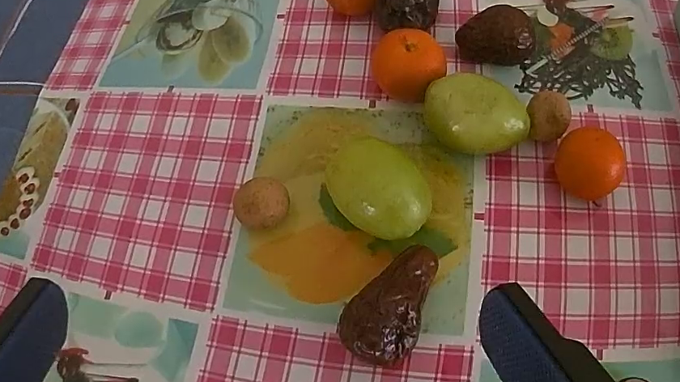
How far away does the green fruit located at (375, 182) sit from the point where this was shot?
Approximately 0.211 m
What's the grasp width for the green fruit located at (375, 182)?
Approximately 0.050 m
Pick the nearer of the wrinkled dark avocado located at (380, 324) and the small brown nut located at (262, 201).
The wrinkled dark avocado
